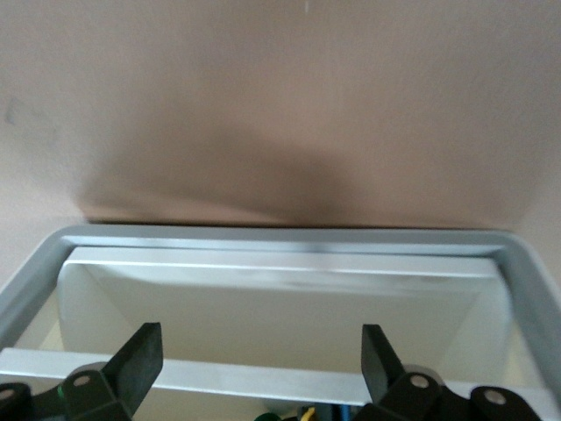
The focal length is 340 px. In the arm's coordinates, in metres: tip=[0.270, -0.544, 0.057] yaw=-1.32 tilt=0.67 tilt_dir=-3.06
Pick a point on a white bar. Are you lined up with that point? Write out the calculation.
White bar: at (263, 378)
Going straight down, the gripper lands at: (274, 273)
Error right in the picture ≈ 0.004 m
Error up in the picture ≈ 0.008 m, ignoring height (the point only appears below the landing spot because of the viewpoint)
Picture right, in the arm's axes = (cos(yaw), sin(yaw)) = (cos(-1.32), sin(-1.32)) = (0.248, -0.969)
Picture up, in the arm's axes = (-sin(yaw), cos(yaw)) = (0.969, 0.248)
Move = error right × picture right + error up × picture up = 0.004 × (0.248, -0.969) + 0.008 × (0.969, 0.248) = (0.009, -0.002) m
Goal = tip + move = (0.270, -0.544) + (0.009, -0.002) = (0.279, -0.546) m
Length of the move = √(0.009² + (-0.002)²) = 0.009 m
Lined up (within 0.02 m)? 0.009 < 0.02, so yes
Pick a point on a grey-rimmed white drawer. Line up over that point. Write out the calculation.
Grey-rimmed white drawer: at (263, 239)
Going straight down, the gripper lands at: (274, 273)
Error right in the picture ≈ -0.008 m
Error up in the picture ≈ 0.012 m
Picture right, in the arm's axes = (cos(yaw), sin(yaw)) = (cos(-1.32), sin(-1.32)) = (0.248, -0.969)
Picture up, in the arm's axes = (-sin(yaw), cos(yaw)) = (0.969, 0.248)
Move = error right × picture right + error up × picture up = -0.008 × (0.248, -0.969) + 0.012 × (0.969, 0.248) = (0.010, 0.011) m
Goal = tip + move = (0.270, -0.544) + (0.010, 0.011) = (0.280, -0.533) m
Length of the move = √(0.010² + 0.011²) = 0.015 m
Lined up before moving (within 0.02 m)? 0.015 < 0.02, so yes
